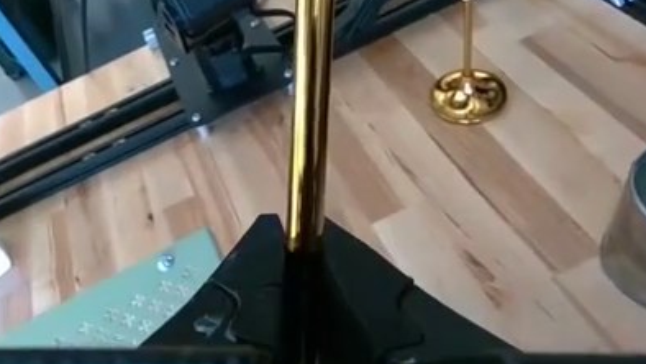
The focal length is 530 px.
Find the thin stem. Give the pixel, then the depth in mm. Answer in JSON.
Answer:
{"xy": [305, 105], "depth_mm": 88}

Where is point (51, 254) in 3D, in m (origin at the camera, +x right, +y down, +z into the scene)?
(-0.274, 0.074, 0.506)

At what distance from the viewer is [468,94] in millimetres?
519

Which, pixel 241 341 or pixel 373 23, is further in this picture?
pixel 373 23

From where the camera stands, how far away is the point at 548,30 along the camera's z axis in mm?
556

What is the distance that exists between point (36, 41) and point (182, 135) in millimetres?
1325

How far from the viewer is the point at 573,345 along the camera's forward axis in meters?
0.380

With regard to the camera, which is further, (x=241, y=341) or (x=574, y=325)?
(x=574, y=325)

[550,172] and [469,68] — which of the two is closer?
[550,172]

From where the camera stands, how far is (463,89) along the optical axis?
1.711ft

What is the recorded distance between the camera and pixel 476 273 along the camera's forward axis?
0.421 meters

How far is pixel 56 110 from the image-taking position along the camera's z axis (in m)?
0.623

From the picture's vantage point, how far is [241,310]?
6.6 centimetres

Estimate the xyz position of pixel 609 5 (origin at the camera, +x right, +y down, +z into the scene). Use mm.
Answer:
(279, -175, 559)

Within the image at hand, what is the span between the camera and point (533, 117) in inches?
19.54

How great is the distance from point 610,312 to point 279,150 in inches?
11.79

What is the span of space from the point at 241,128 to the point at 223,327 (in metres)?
0.509

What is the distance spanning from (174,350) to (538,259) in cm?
42.0
